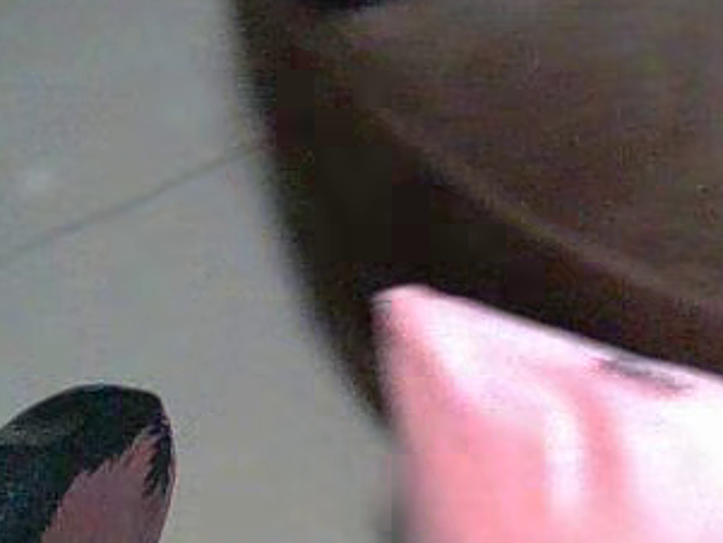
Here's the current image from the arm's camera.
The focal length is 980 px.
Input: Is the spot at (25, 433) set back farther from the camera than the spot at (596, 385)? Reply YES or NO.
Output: NO.
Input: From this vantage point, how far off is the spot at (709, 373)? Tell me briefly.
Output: Estimated at 33.0 cm.
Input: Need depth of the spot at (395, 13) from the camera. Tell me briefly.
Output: The camera is 39.4 cm from the spot at (395, 13).
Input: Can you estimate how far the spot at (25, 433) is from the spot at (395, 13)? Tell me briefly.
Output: Straight line: 33.5 cm.
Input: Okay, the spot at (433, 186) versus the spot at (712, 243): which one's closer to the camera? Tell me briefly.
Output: The spot at (712, 243) is nearer the lens.
